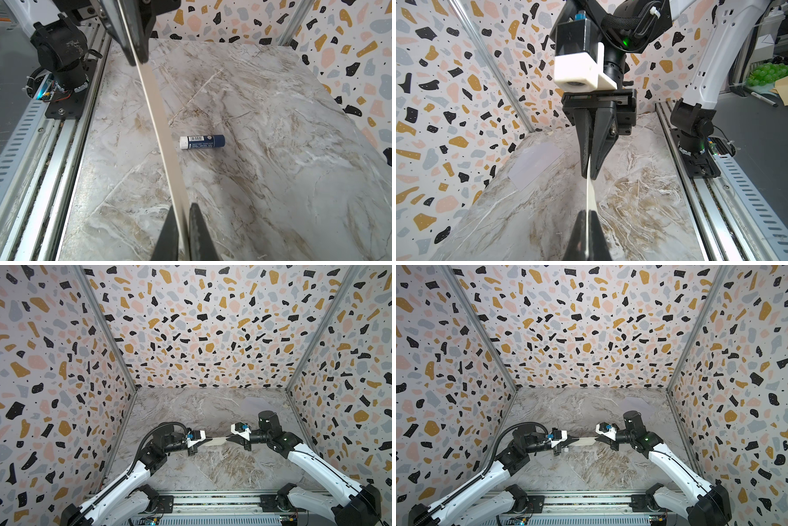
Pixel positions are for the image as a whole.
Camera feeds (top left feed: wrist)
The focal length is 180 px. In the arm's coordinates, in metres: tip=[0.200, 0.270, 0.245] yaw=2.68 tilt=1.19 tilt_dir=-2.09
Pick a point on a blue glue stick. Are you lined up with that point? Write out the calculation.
Blue glue stick: at (202, 141)
Spot straight below the gripper: (160, 255)
Gap right in the image ≈ 0.071 m
Gap up in the image ≈ 0.177 m
Image right, in the arm's axes = (cos(yaw), sin(yaw)) = (cos(2.68), sin(2.68)) = (-0.895, 0.445)
Image up, in the arm's axes = (-sin(yaw), cos(yaw)) = (-0.445, -0.895)
Move = gap right × image right + gap up × image up = 0.071 × (-0.895, 0.445) + 0.177 × (-0.445, -0.895) = (-0.142, -0.127) m
Goal = tip + move = (0.200, 0.270) + (-0.142, -0.127) = (0.058, 0.143) m
Length of the move = √((-0.142)² + (-0.127)²) = 0.191 m
Lined up (within 0.02 m)? 0.191 ≥ 0.02, so no
